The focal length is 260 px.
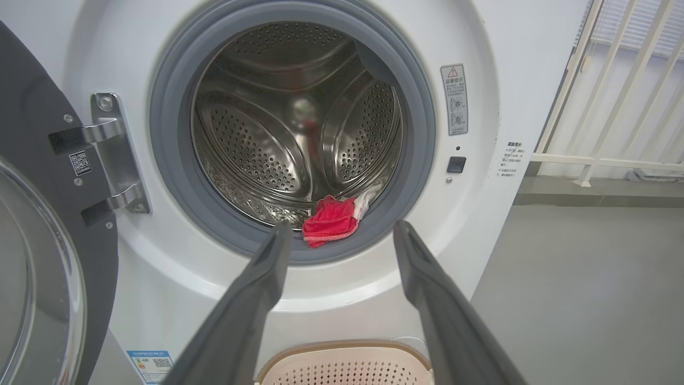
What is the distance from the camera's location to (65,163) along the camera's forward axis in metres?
0.220

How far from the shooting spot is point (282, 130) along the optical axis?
65.1 cm

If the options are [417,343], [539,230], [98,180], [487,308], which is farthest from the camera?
[539,230]

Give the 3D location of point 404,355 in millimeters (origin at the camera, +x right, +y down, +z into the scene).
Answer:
(113, 269, 465)

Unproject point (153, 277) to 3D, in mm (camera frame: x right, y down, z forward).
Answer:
(-259, 99, 352)

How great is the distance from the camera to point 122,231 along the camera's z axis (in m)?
0.321

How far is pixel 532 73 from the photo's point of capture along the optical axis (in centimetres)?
28.6

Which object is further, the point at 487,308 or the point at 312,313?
the point at 487,308

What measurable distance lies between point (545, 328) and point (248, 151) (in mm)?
928

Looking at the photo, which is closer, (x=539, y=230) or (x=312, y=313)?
(x=312, y=313)

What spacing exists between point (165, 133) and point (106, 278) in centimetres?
17.0

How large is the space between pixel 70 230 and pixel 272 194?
1.633 ft

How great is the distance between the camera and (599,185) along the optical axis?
1.474 meters

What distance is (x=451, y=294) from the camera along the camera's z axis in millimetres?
70

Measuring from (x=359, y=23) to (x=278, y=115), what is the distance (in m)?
0.417

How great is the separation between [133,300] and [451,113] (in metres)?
0.506

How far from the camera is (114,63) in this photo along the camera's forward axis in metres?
0.249

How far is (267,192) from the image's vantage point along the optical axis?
28.19 inches

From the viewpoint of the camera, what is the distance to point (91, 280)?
0.251m

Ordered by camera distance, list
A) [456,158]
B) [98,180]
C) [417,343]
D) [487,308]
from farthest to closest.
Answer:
1. [487,308]
2. [417,343]
3. [456,158]
4. [98,180]

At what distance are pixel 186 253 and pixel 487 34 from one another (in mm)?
454

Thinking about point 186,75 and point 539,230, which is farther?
point 539,230

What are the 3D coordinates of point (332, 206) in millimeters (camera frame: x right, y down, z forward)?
(-15, 1, 444)
